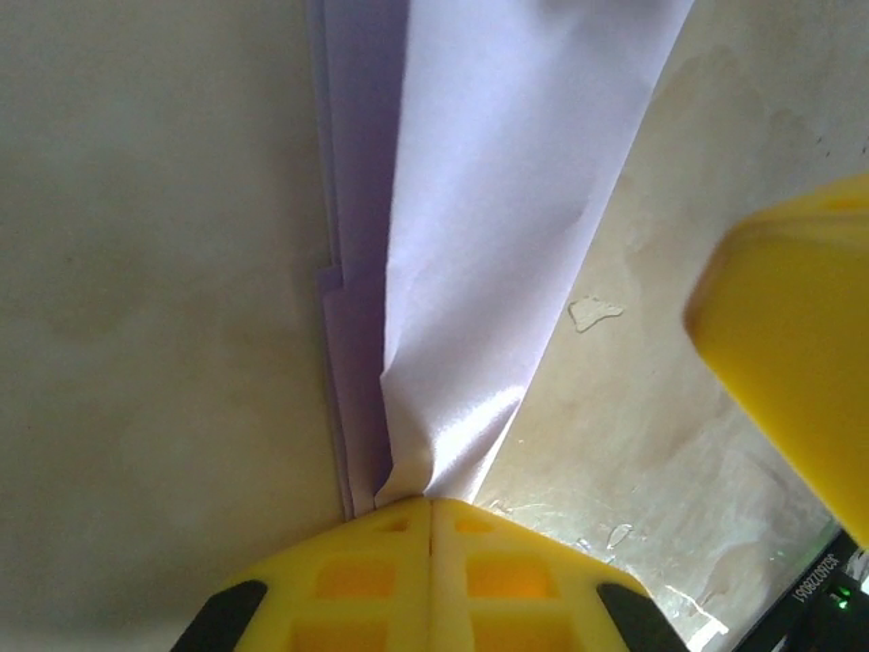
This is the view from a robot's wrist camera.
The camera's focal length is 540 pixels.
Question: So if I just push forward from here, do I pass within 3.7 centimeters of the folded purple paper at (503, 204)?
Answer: No

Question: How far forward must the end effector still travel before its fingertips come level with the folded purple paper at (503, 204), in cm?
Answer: Approximately 1.2 centimeters

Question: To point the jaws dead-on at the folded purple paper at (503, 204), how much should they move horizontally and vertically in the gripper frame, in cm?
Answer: Right 1.1 centimeters, up 5.4 centimeters

